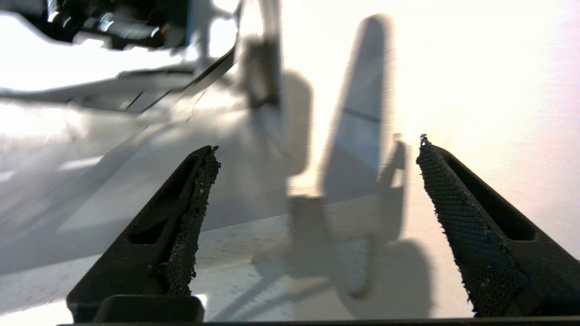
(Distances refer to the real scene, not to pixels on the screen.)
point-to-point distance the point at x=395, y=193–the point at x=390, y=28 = 0.080 m
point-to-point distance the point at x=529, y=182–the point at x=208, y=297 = 0.188 m
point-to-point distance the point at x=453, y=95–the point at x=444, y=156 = 0.052 m
